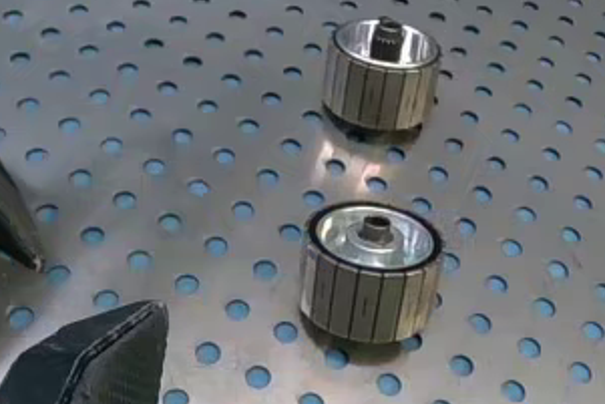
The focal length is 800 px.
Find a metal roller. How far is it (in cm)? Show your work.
Pixel: (368, 266)
Edges: (301, 263), (437, 283)
Apparent size = √((437 − 301)² + (283 − 263)²) = 137 px
Real size ≈ 3.4 cm
Distance = focal length × real size / apparent size = 800 × 3.4 / 137 = 19.9 cm
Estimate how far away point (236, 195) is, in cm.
23.7
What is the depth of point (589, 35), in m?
0.314
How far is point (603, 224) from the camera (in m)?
0.254
